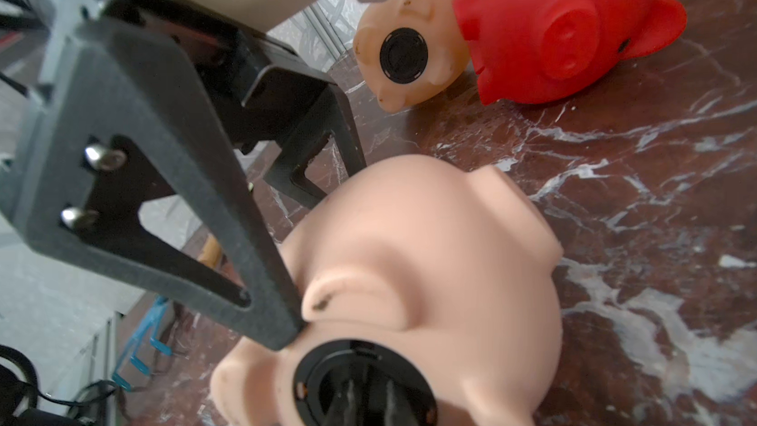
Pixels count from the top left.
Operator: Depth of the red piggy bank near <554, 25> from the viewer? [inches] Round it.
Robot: Close to 6 in.
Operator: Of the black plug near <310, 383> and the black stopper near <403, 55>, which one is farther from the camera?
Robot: The black stopper is further away.
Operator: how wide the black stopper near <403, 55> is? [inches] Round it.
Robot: I'd say 2 in.
